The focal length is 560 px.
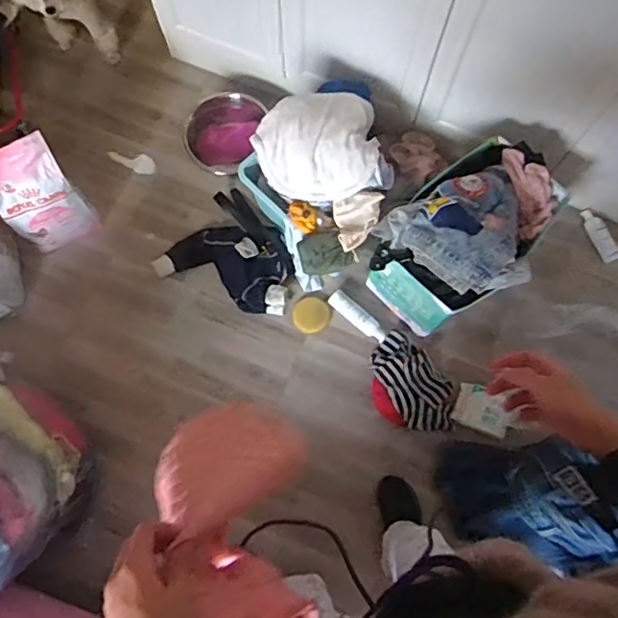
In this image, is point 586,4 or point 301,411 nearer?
point 586,4

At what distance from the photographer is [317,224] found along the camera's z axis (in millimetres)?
1364

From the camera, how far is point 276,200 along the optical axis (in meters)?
1.42

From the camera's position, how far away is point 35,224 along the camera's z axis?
146.8 cm

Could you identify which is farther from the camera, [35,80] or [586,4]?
[35,80]

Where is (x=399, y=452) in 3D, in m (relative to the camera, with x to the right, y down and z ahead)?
(0.231, 0.366, 1.429)

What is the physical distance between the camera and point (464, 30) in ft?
4.12

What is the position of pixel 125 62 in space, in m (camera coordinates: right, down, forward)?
(-0.550, -0.736, 1.676)

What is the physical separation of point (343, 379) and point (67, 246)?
0.91m

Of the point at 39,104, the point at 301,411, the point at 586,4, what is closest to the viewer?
the point at 586,4

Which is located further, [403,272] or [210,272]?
[210,272]

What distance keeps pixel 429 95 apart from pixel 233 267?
2.268 feet

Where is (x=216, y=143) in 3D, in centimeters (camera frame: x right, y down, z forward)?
(-26.5, -47.3, 160.2)

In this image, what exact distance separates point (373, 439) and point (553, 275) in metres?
0.70

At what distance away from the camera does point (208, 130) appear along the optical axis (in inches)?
62.34

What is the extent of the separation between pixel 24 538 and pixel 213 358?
0.63 metres

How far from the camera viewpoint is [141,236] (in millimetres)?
1605

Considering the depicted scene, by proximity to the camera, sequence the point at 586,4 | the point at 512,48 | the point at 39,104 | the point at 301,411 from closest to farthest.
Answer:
the point at 586,4 → the point at 512,48 → the point at 301,411 → the point at 39,104

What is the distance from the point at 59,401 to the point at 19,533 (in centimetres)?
49.0

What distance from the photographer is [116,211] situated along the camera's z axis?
1668mm

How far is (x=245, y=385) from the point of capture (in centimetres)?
151.5

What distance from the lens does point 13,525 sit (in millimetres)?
1039

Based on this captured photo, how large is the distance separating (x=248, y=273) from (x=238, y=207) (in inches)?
8.67
